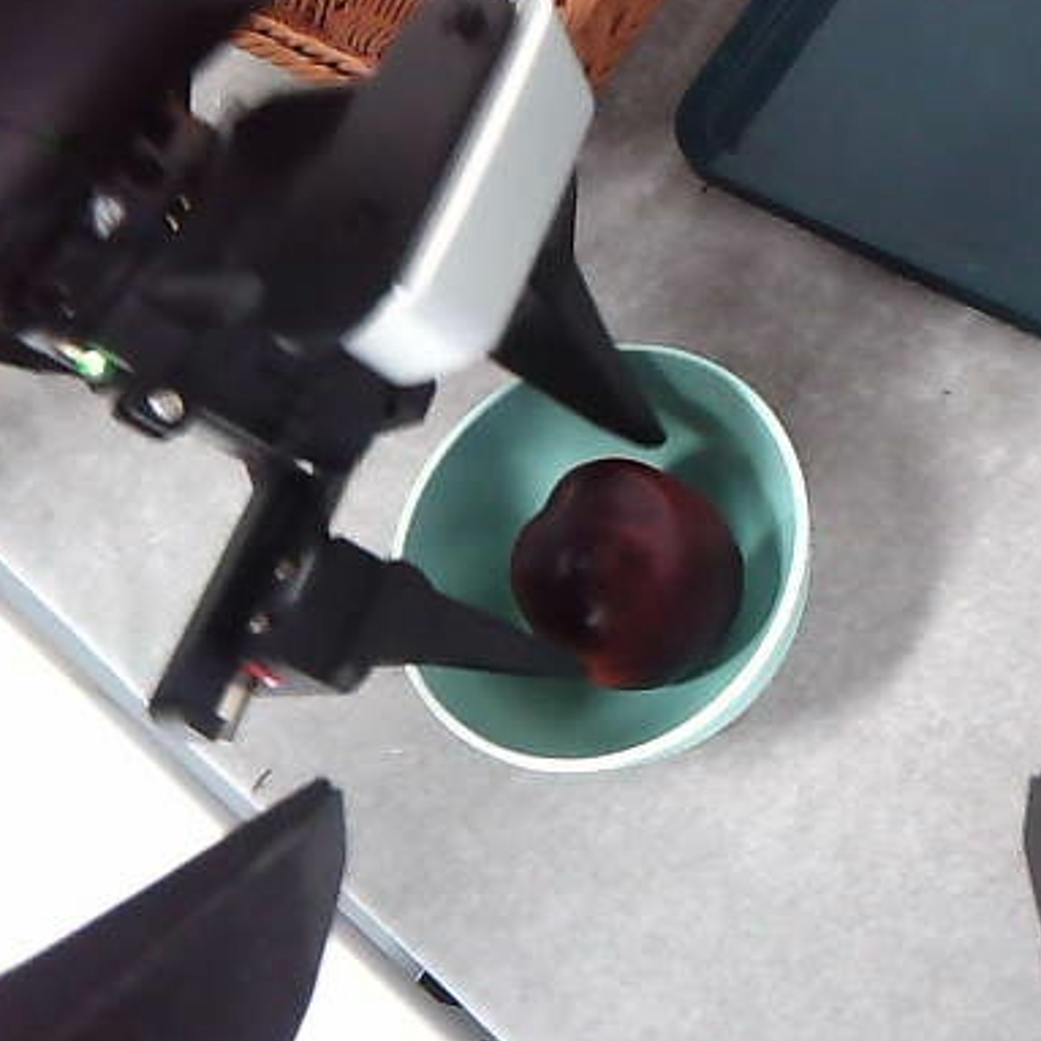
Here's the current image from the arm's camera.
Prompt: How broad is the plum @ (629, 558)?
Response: approx. 0.062 m

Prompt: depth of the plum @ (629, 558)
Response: approx. 0.308 m

